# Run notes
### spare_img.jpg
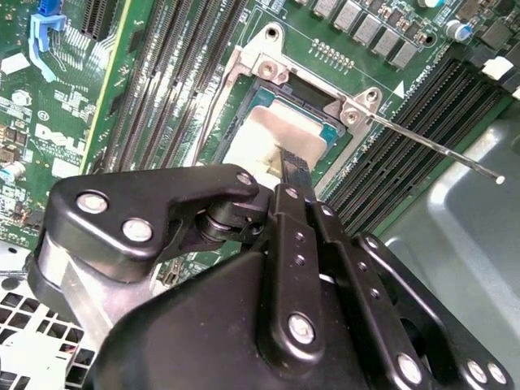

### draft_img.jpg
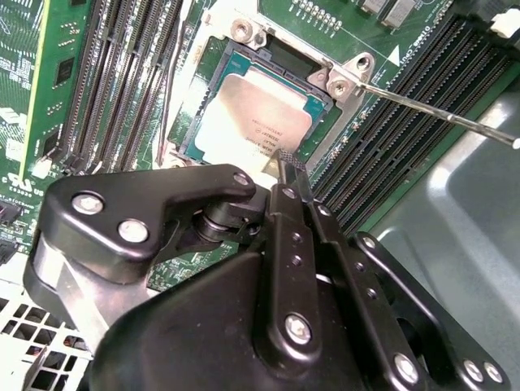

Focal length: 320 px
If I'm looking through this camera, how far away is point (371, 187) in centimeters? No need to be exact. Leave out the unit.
17
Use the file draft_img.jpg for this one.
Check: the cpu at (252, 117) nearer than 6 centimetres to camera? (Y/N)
N.
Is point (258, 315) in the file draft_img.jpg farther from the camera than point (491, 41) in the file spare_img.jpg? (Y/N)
N.
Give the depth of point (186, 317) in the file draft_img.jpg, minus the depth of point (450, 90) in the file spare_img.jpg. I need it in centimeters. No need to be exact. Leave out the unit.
-9
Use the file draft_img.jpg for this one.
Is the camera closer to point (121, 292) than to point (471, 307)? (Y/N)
Y.
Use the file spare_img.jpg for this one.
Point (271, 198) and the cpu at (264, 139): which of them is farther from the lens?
cpu at (264, 139)
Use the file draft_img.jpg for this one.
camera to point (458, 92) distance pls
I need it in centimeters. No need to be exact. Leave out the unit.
14
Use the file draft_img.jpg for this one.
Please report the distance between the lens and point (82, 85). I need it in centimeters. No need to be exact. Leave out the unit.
13
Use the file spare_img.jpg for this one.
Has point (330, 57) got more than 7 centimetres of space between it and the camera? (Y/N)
Y.
